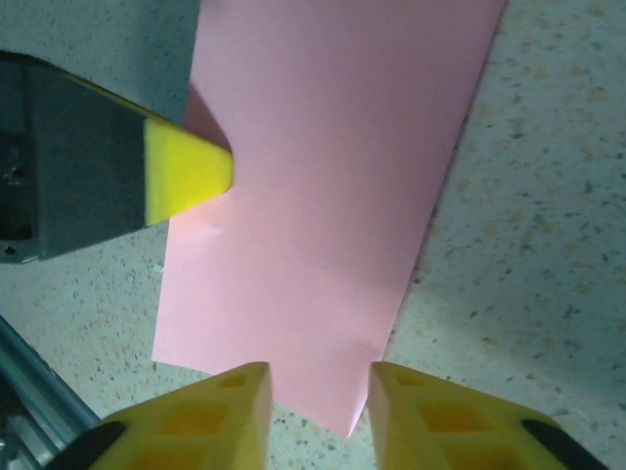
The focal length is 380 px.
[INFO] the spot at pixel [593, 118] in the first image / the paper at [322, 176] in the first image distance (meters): 0.091
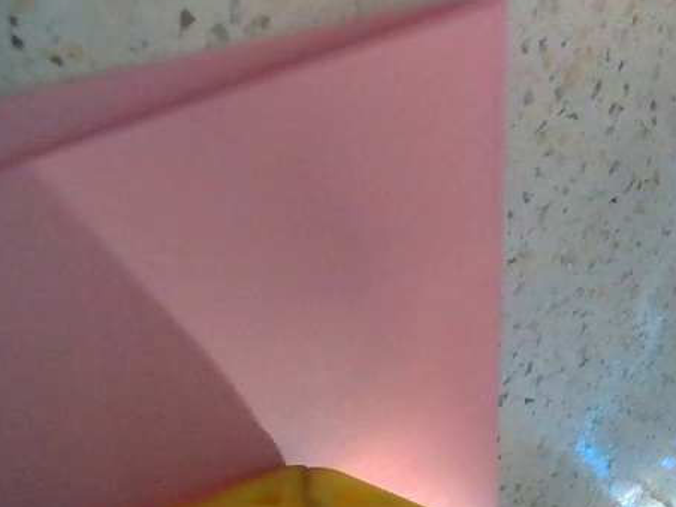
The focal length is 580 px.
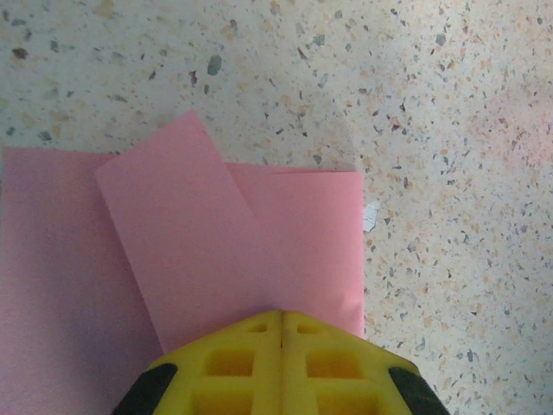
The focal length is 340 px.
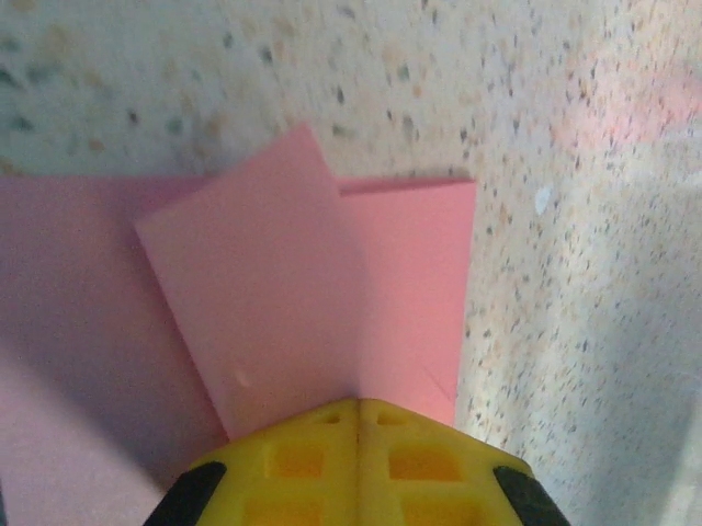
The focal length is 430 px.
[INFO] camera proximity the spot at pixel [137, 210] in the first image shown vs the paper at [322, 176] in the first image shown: spot at pixel [137, 210] in the first image shown
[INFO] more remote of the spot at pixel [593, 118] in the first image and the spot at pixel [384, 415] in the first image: spot at pixel [593, 118] in the first image
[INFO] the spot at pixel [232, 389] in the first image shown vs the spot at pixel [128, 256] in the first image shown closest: spot at pixel [232, 389] in the first image shown
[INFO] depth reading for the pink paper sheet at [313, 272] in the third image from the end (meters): 0.085
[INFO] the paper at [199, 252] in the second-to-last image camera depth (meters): 0.080
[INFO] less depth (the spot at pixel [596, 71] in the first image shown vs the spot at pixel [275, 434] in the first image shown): spot at pixel [596, 71] in the first image shown
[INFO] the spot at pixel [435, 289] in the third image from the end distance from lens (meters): 0.104
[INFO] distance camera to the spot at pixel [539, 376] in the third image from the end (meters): 0.136
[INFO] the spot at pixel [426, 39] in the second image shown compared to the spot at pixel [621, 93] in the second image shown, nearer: spot at pixel [426, 39] in the second image shown
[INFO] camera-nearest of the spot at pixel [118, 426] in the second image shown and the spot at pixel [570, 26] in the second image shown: spot at pixel [118, 426] in the second image shown
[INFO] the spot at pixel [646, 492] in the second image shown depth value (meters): 0.218
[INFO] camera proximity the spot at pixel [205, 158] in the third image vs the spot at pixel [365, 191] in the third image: spot at pixel [205, 158] in the third image
